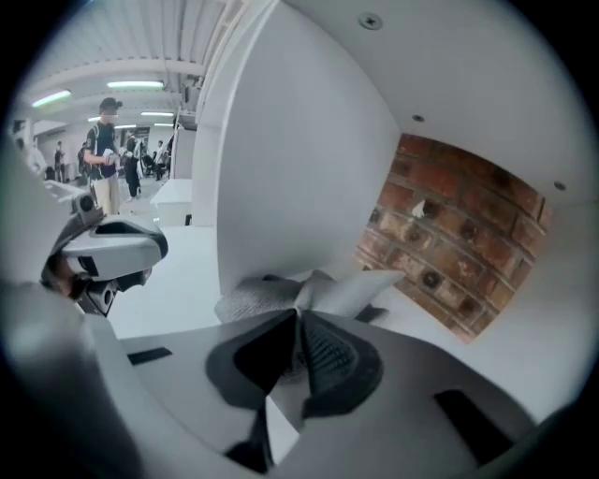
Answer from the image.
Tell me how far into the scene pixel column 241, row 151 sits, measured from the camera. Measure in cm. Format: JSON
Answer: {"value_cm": 6.8}
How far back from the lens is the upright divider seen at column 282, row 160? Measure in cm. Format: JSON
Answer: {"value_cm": 8.6}
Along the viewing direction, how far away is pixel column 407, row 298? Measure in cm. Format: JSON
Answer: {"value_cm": 18.1}
